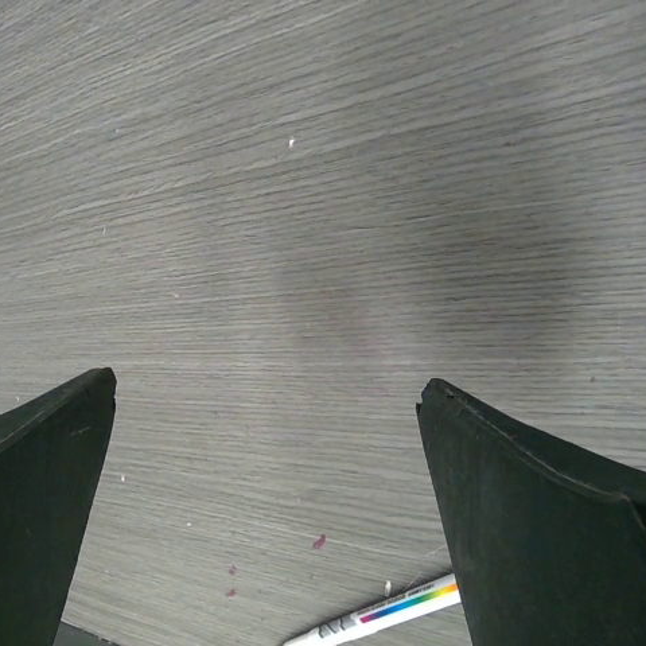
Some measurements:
**Question:** What is the distance that the fingertips are from the marker? Roughly is fine.
**Answer:** Approximately 13 cm

